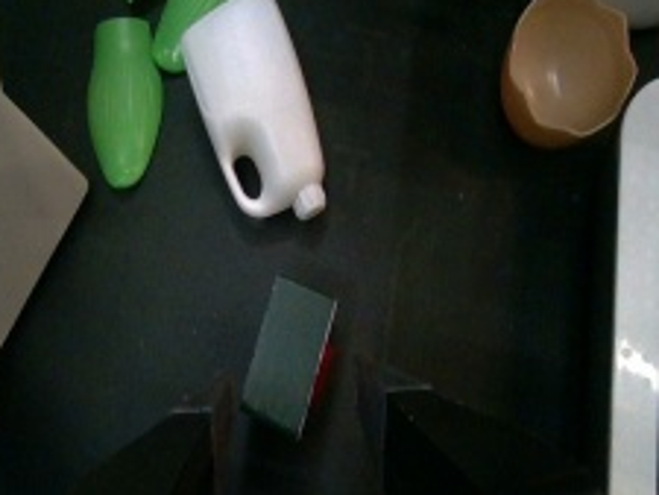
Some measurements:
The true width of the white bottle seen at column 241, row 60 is 4.2 centimetres.
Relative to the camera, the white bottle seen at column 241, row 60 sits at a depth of 18.6 centimetres.
